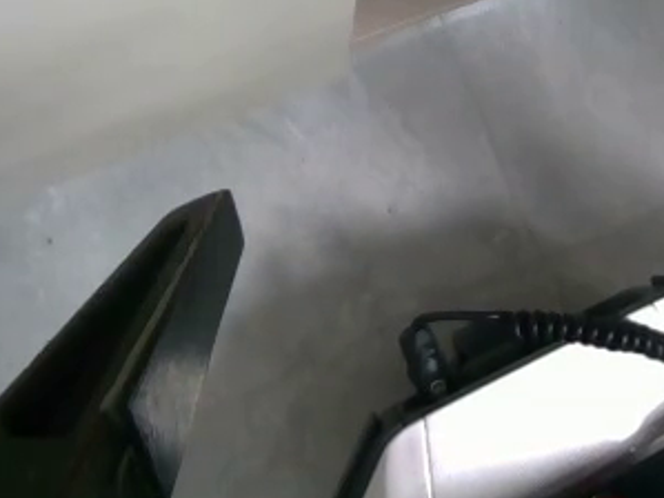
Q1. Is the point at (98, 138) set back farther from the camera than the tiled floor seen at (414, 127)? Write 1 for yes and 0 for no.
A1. 0

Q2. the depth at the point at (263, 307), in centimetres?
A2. 67.8 centimetres

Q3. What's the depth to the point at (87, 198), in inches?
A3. 26.1 inches

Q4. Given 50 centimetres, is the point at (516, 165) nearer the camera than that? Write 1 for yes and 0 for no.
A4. 0

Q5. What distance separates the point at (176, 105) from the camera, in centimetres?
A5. 48.7 centimetres

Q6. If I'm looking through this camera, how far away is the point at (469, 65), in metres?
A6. 0.676 metres

